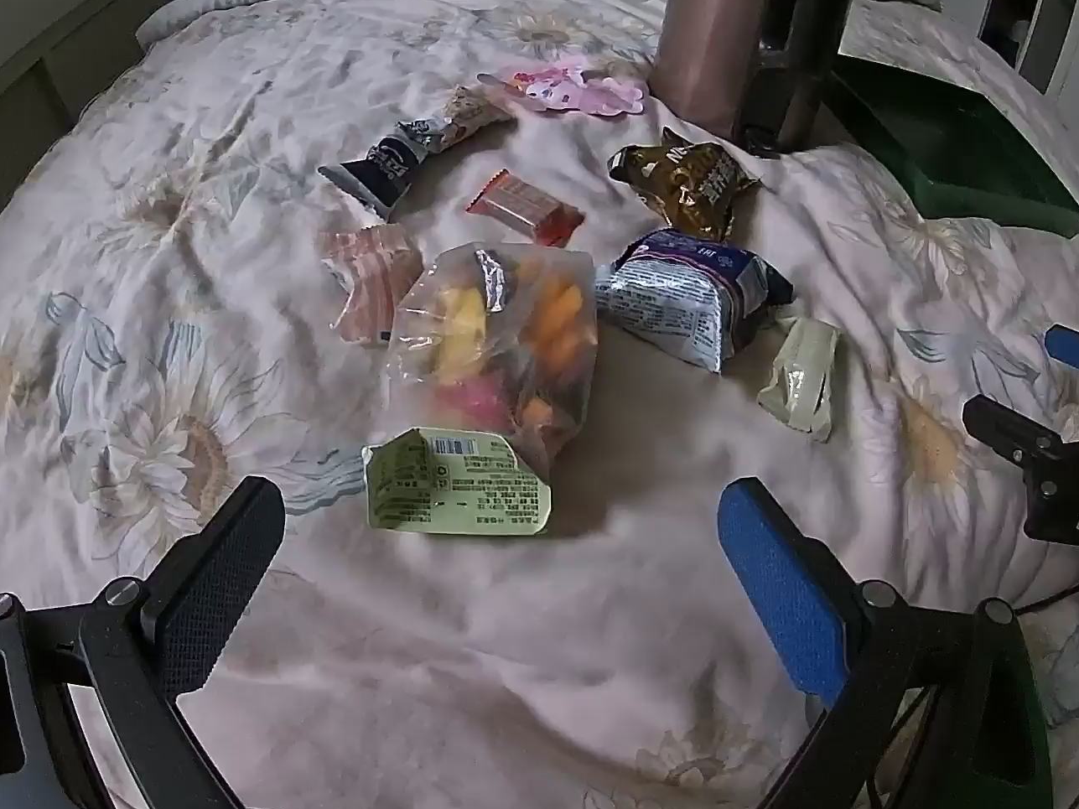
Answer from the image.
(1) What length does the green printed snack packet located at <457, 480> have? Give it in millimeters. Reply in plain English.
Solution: Taking its longest dimension, the green printed snack packet located at <457, 480> measures about 63 mm.
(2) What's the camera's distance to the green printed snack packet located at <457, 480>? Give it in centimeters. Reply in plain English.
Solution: The depth of the green printed snack packet located at <457, 480> is 17.1 cm.
